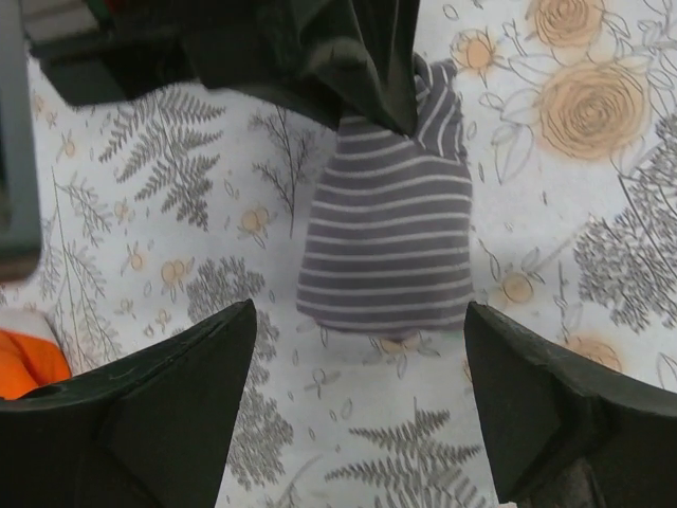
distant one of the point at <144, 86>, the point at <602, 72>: The point at <602, 72>
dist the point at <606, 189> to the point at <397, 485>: 15.8 cm
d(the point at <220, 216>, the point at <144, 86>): 15.3 cm
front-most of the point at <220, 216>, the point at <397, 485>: The point at <397, 485>
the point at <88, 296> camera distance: 28.4 cm
